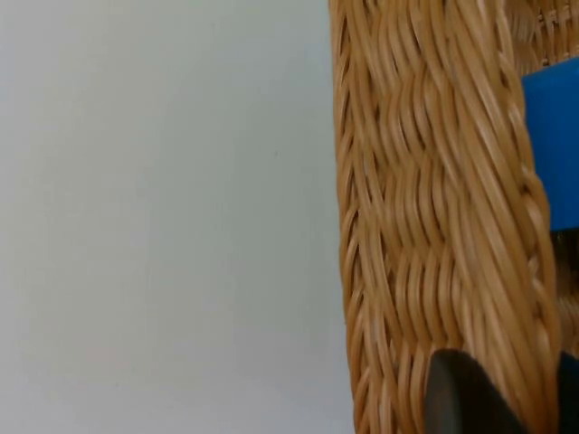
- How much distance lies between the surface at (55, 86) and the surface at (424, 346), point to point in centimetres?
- about 20.2 cm
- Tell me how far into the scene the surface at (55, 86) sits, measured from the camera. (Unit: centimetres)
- about 25.0 cm
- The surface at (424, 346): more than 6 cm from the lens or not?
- yes
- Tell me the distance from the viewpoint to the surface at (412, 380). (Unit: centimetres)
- about 13.6 cm
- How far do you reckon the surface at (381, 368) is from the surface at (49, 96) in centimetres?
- about 19.0 cm
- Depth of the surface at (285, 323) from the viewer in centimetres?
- about 27.7 cm
